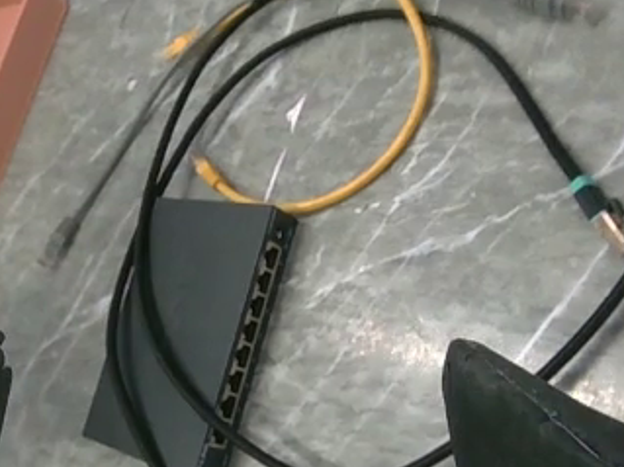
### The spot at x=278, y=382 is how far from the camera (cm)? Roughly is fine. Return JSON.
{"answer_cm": 42}

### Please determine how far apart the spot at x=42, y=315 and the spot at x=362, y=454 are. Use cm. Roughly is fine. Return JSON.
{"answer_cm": 30}

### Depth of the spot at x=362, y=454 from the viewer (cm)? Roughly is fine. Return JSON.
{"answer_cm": 38}

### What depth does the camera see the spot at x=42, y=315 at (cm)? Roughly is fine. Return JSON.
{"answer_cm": 57}

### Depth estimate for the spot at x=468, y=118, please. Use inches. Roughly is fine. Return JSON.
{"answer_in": 16}

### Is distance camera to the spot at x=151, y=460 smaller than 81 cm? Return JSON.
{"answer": true}

